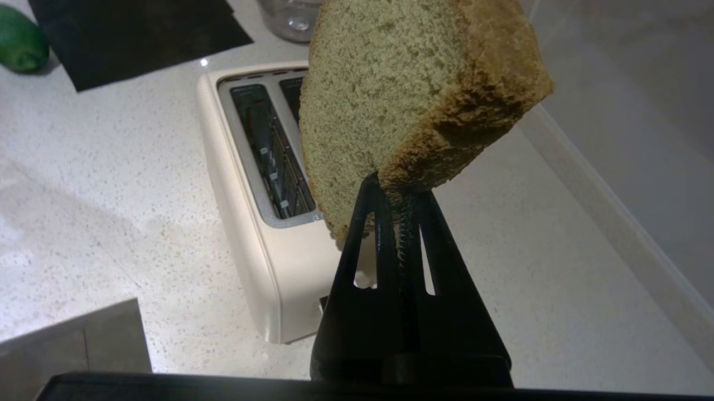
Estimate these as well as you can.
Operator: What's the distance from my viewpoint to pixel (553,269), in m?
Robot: 0.477
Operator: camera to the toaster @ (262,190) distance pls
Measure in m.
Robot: 0.260
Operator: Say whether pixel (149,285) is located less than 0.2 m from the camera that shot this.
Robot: No
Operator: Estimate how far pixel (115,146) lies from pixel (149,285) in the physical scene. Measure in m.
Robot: 0.184
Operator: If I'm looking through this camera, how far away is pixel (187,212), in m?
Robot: 0.408
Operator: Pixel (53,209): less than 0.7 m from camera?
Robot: Yes
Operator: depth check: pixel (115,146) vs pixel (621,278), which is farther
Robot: pixel (621,278)
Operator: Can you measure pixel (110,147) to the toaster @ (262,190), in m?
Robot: 0.286
